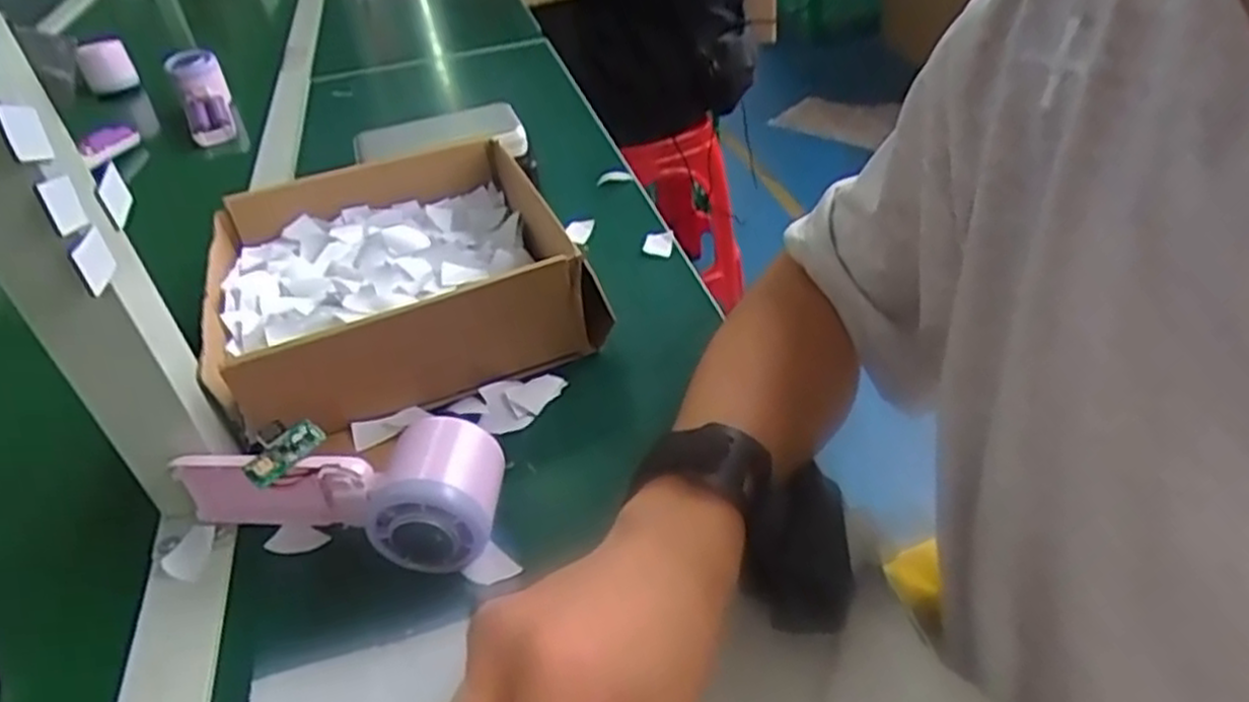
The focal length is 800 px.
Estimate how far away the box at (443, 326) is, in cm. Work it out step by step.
Edge pixels: (200, 373), (597, 277)
Real size: about 27.5 cm
Size in the image = sqrt((597 - 200)^2 + (373 - 277)^2) = 408 px
Depth = focal length * real size / size in the image = 800 * 27.5 / 408 = 53.9 cm
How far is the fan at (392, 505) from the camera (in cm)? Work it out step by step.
Edge pixels: (173, 476), (504, 467)
Real size: about 16.0 cm
Size in the image = sqrt((504 - 173)^2 + (476 - 467)^2) = 331 px
Depth = focal length * real size / size in the image = 800 * 16.0 / 331 = 38.7 cm
